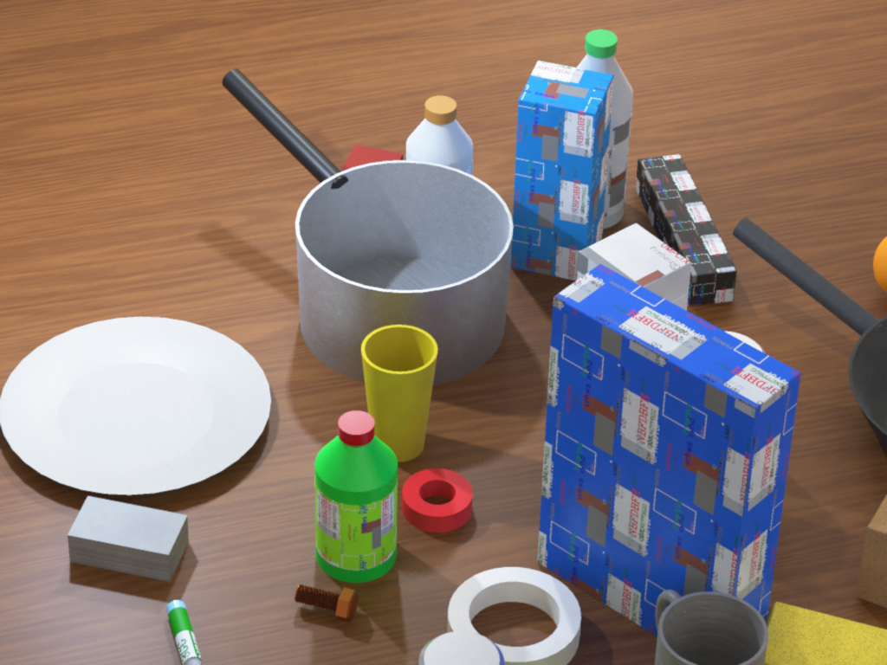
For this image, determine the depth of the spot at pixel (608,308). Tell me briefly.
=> 219 centimetres, roughly.
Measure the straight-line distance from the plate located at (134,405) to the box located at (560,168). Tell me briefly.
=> Just about 46 centimetres.
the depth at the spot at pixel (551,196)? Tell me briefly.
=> Looks like 263 centimetres.
